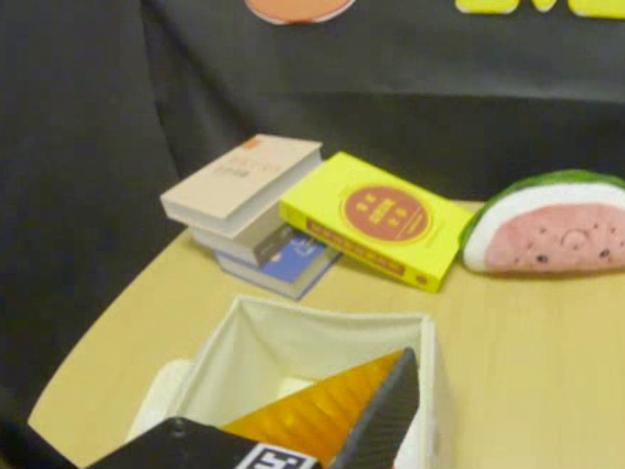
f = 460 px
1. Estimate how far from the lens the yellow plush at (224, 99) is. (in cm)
not visible
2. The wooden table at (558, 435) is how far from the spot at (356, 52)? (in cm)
79.4 centimetres
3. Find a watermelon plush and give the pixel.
(564, 227)
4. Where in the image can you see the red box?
not in this picture
